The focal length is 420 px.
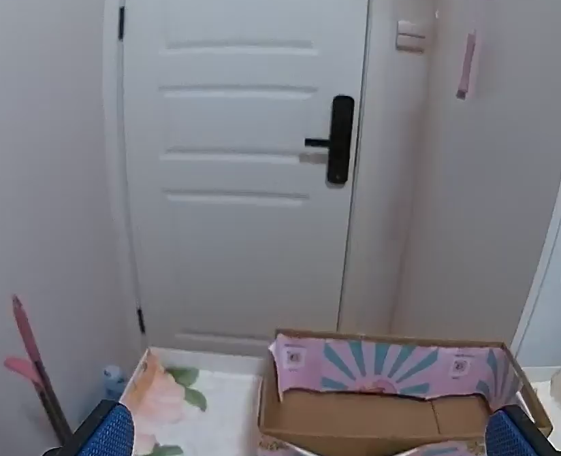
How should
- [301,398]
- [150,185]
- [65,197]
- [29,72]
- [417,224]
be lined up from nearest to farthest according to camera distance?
[301,398] → [29,72] → [65,197] → [417,224] → [150,185]

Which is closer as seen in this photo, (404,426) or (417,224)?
(404,426)

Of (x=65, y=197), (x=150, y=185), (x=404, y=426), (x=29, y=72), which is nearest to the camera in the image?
(x=404, y=426)

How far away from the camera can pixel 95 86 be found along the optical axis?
3.772 ft

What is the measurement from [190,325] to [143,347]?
9.38 inches

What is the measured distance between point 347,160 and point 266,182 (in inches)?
10.03

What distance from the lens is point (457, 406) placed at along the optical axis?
49.1 cm

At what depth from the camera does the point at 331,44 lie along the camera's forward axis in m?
1.122

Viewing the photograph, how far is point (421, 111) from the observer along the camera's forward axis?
1168 millimetres

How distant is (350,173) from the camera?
1256 millimetres

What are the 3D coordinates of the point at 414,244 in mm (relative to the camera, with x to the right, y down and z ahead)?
(399, 44, 1204)

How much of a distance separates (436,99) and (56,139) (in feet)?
3.306

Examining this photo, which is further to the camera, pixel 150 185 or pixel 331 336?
pixel 150 185

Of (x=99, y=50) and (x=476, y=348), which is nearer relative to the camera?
(x=476, y=348)

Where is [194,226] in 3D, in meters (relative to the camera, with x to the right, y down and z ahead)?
(-0.282, -0.010, 1.357)

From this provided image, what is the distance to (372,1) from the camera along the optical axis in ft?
3.484

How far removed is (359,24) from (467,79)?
489 millimetres

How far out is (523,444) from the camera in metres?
0.073

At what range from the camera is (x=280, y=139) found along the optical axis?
123.8 cm

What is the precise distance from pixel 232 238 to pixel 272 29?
0.670 m

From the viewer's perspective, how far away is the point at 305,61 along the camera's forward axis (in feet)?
3.767

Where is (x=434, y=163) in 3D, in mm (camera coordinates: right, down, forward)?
(396, -178, 1038)

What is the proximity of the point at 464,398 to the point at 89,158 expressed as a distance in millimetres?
1159
